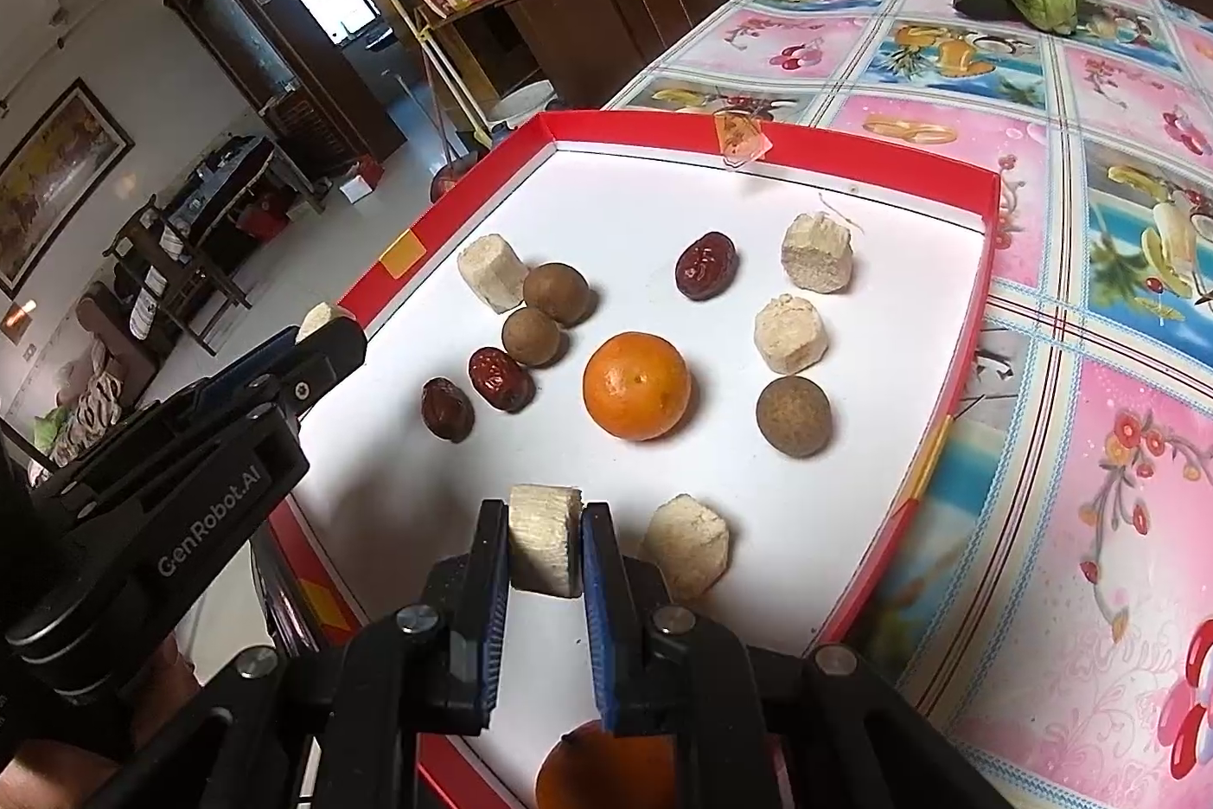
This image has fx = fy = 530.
Prompt: Nudging the red-rimmed white tray near <974, 182> so it sits further from the image's vertical centre line means moving it which way, left or right?
Response: right

Prompt: On a centred gripper, which side is a bumper pad against the red-rimmed white tray near <974, 182> least needed, right or left?
Response: left

